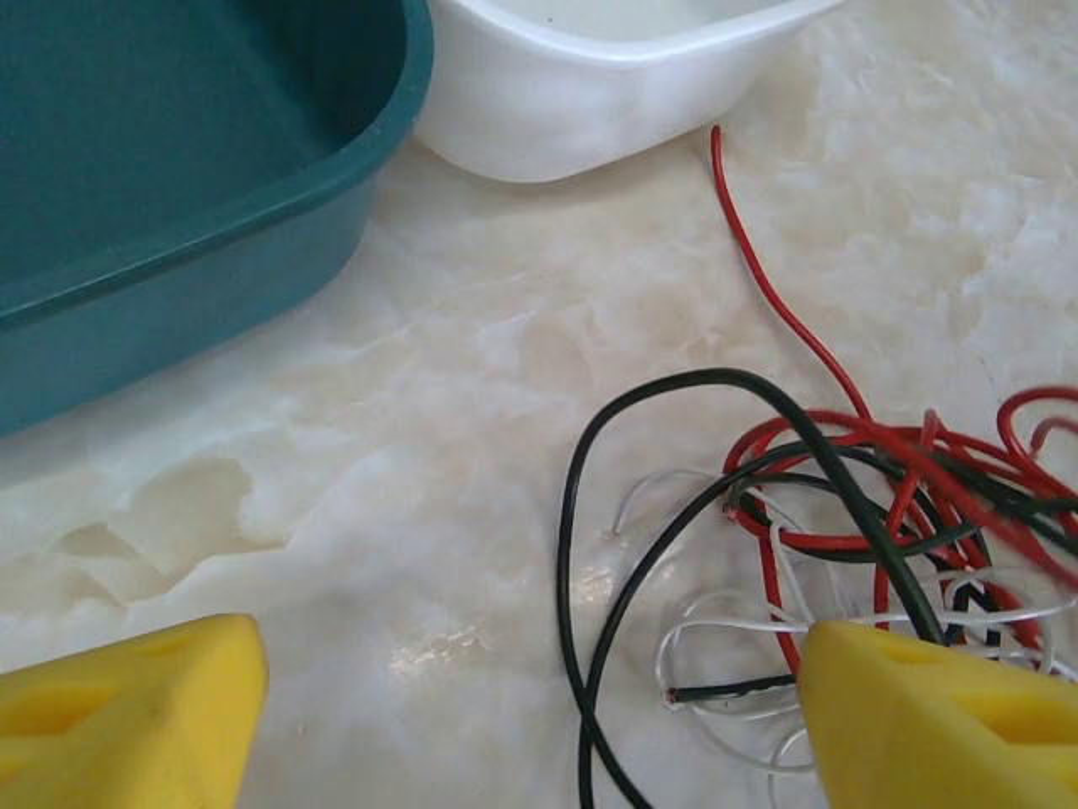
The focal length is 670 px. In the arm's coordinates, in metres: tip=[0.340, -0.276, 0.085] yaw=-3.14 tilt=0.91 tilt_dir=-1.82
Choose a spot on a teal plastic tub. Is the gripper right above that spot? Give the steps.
Teal plastic tub: at (196, 144)
Spot straight below the gripper: (439, 671)
Offset right in the picture ≈ -0.077 m
Offset up in the picture ≈ 0.132 m
Picture right, in the arm's axes = (cos(yaw), sin(yaw)) = (cos(-3.14), sin(-3.14)) = (-1.000, -0.002)
Picture up, in the arm's axes = (-sin(yaw), cos(yaw)) = (0.002, -1.000)
Move = offset right × picture right + offset up × picture up = -0.077 × (-1.000, -0.002) + 0.132 × (0.002, -1.000) = (0.077, -0.132) m
Goal = tip + move = (0.340, -0.276) + (0.077, -0.132) = (0.417, -0.408) m
Length of the move = √(0.077² + (-0.132)²) = 0.153 m
Lined up (within 0.02 m)? 0.153 ≥ 0.02, so no
